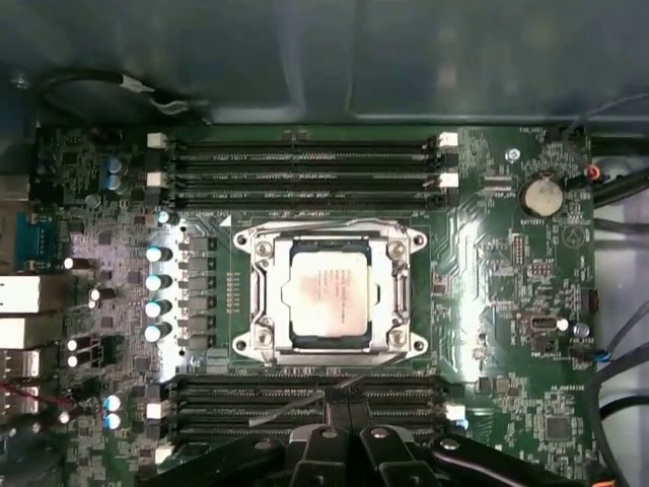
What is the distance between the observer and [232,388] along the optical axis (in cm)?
21.0

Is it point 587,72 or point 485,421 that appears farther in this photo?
point 485,421

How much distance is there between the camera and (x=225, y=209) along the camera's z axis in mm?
216

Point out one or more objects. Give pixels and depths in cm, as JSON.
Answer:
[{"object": "cpu cover", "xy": [266, 294], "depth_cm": 20.9}, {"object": "thin locking lever", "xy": [304, 399], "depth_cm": 21.0}]

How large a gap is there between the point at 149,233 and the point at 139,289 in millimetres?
30

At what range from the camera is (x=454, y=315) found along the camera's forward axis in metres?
0.214

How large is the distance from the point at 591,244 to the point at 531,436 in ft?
0.355

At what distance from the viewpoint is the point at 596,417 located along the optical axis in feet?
0.669

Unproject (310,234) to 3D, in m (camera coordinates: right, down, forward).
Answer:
(-0.006, -0.007, 0.213)

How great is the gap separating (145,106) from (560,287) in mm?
235

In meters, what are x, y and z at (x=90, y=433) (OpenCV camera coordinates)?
(-0.123, 0.099, 0.212)

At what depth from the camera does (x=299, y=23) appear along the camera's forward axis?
131 mm

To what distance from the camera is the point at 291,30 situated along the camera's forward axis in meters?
0.136

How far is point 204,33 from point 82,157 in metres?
0.122

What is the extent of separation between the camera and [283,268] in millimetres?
208

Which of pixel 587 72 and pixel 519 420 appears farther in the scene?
pixel 519 420

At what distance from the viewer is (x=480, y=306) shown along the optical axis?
21.4cm
